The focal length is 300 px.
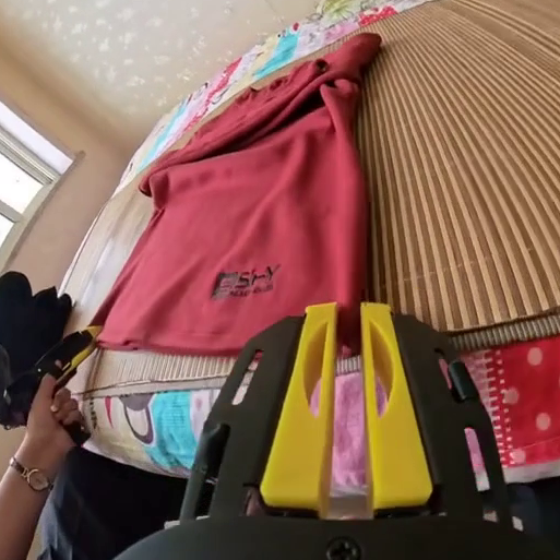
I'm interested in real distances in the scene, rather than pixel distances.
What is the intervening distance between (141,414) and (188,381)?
87 mm

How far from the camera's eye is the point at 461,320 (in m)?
0.14

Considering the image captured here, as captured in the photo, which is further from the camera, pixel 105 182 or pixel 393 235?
pixel 105 182

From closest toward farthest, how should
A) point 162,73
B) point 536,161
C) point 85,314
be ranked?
point 536,161
point 85,314
point 162,73

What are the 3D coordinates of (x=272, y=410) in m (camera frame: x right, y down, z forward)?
(-0.003, 0.034, 0.075)

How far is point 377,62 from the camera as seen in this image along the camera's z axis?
0.40 meters

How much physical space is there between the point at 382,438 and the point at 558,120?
276mm

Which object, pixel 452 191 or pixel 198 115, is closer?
pixel 452 191

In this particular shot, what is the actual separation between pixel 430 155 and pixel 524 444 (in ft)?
0.72

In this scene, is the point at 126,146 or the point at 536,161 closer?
the point at 536,161

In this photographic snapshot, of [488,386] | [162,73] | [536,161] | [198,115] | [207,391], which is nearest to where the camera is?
[488,386]

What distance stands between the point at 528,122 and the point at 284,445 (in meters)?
0.28

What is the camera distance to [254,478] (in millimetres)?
59

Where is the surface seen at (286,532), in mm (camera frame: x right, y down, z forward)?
(-1, 44, 43)

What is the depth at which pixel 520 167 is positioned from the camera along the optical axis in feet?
0.53

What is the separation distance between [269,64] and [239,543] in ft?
3.71

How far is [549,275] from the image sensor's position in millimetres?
118

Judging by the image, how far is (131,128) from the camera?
176.1 centimetres

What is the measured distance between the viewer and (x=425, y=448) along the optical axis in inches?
2.32

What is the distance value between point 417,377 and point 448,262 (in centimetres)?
10.9

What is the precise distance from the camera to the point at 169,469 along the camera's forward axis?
0.906 ft

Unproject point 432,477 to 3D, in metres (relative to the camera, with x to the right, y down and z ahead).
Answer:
(0.032, 0.043, 0.052)

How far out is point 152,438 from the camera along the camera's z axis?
269 mm
